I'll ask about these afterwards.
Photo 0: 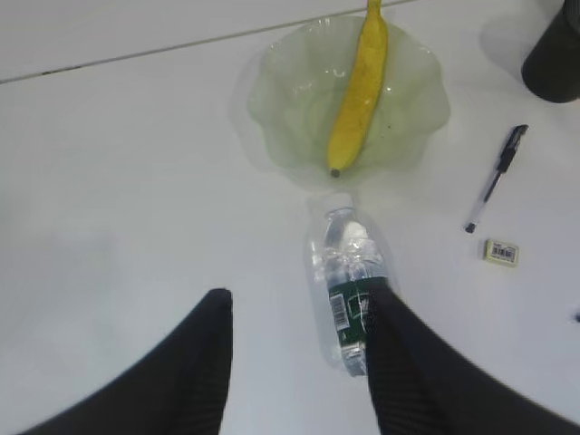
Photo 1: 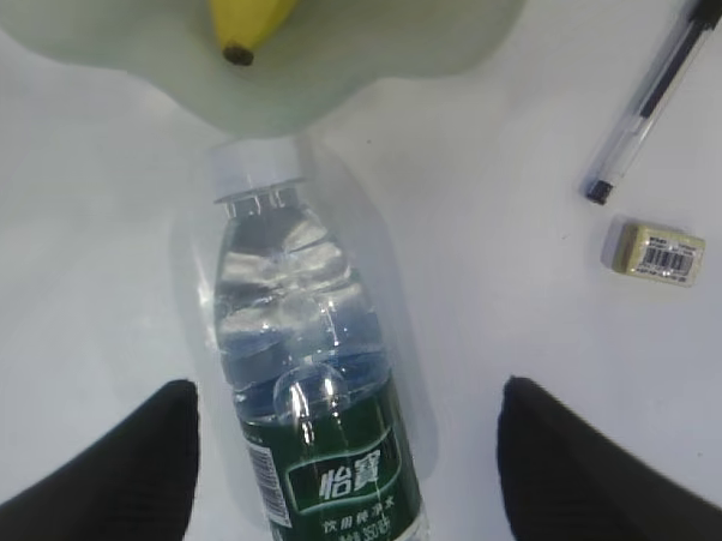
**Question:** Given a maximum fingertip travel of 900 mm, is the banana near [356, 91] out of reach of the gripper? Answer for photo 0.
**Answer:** no

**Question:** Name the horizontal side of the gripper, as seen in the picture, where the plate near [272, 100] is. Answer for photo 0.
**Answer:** left

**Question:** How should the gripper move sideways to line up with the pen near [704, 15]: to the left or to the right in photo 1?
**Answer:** right

